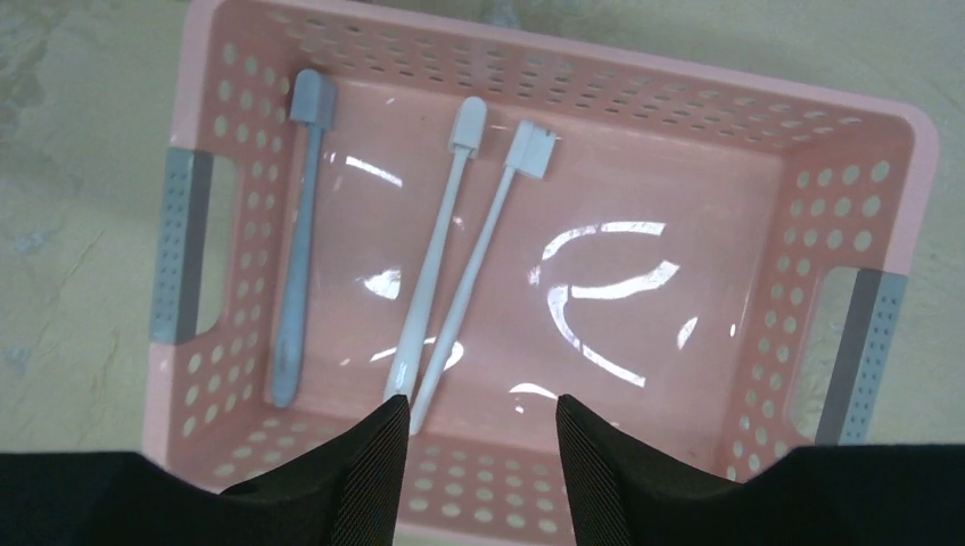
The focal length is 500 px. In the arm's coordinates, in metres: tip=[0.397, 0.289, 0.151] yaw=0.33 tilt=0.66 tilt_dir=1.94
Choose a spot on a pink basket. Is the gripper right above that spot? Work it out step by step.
Pink basket: at (735, 182)
Going straight down, the gripper lands at: (489, 325)
Gap right in the image ≈ 0.137 m
Gap up in the image ≈ 0.081 m
Image right, in the arm's axes = (cos(yaw), sin(yaw)) = (cos(0.33), sin(0.33)) = (0.946, 0.324)
Image up, in the arm's axes = (-sin(yaw), cos(yaw)) = (-0.324, 0.946)
Move = gap right × image right + gap up × image up = 0.137 × (0.946, 0.324) + 0.081 × (-0.324, 0.946) = (0.103, 0.121) m
New position = tip + move = (0.397, 0.289) + (0.103, 0.121) = (0.500, 0.410) m
Distance to move = √(0.103² + 0.121²) = 0.159 m
Lined up (within 0.02 m)? 0.159 ≥ 0.02, so no
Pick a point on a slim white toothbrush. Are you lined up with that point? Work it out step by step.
Slim white toothbrush: at (530, 150)
Going straight down, the gripper lands at: (489, 325)
Gap right in the image ≈ 0.022 m
Gap up in the image ≈ 0.095 m
Image right, in the arm's axes = (cos(yaw), sin(yaw)) = (cos(0.33), sin(0.33)) = (0.946, 0.324)
Image up, in the arm's axes = (-sin(yaw), cos(yaw)) = (-0.324, 0.946)
Move = gap right × image right + gap up × image up = 0.022 × (0.946, 0.324) + 0.095 × (-0.324, 0.946) = (-0.010, 0.097) m
New position = tip + move = (0.397, 0.289) + (-0.010, 0.097) = (0.387, 0.386) m
Distance to move = √((-0.010)² + 0.097²) = 0.098 m
Lined up (within 0.02 m)? 0.098 ≥ 0.02, so no
